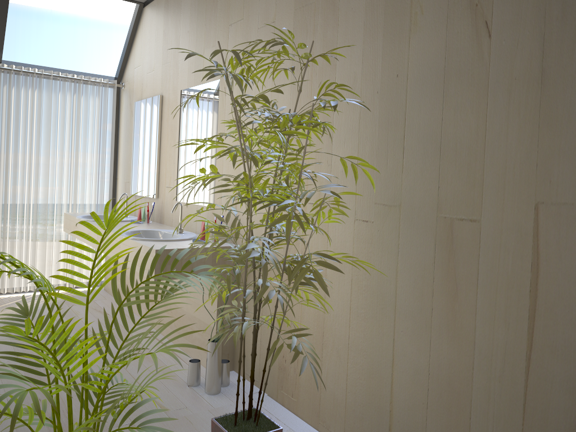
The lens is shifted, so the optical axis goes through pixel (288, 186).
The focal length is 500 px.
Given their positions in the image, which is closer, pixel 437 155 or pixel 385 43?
pixel 437 155

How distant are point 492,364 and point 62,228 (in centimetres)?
429

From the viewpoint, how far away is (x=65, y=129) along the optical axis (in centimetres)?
475

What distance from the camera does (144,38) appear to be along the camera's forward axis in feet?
15.0

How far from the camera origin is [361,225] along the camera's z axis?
7.19 ft

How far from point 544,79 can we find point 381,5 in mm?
835

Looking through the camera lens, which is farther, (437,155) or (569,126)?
(437,155)

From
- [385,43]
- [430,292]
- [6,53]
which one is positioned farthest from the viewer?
[6,53]

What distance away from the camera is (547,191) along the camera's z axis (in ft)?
5.02

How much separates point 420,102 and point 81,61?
14.1m

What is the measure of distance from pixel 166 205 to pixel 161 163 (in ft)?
1.23

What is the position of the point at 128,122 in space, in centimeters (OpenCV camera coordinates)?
(-157, -62, 491)

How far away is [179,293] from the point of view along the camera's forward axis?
1642 millimetres

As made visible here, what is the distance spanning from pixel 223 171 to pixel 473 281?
192 cm

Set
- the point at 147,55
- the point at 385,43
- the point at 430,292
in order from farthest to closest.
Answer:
the point at 147,55, the point at 385,43, the point at 430,292

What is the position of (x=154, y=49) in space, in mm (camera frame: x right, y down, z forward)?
(-1164, -1198, 4359)

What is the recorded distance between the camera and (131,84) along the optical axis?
4868 millimetres

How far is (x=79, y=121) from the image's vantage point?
483 cm

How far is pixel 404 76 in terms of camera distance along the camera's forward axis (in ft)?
6.60

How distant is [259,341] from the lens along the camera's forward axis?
9.32ft

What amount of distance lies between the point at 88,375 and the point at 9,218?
11.5 ft

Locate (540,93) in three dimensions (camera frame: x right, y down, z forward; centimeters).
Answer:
(79, -29, 156)

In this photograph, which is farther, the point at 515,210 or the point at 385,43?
the point at 385,43
